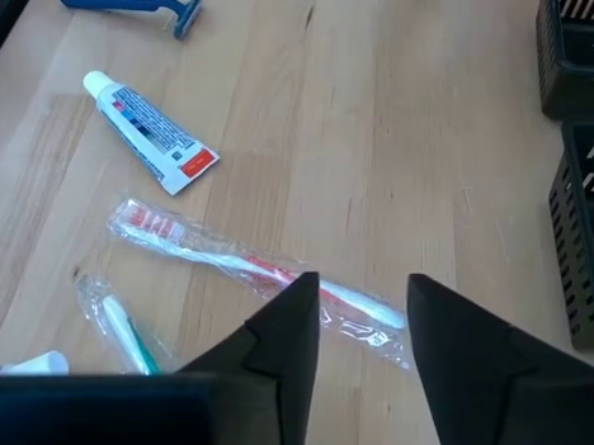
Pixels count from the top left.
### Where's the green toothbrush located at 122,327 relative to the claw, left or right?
Left

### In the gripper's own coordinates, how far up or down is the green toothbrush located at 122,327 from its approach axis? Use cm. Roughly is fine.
Down 6 centimetres

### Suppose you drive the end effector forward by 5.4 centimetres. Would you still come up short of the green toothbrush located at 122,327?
Yes

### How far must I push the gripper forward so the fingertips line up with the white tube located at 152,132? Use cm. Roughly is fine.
About 16 centimetres

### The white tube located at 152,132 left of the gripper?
Yes

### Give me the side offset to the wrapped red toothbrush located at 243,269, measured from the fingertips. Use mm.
Left 55 millimetres

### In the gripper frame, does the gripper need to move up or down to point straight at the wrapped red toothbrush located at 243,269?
Down

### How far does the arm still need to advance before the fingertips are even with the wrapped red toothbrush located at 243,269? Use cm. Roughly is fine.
About 9 centimetres

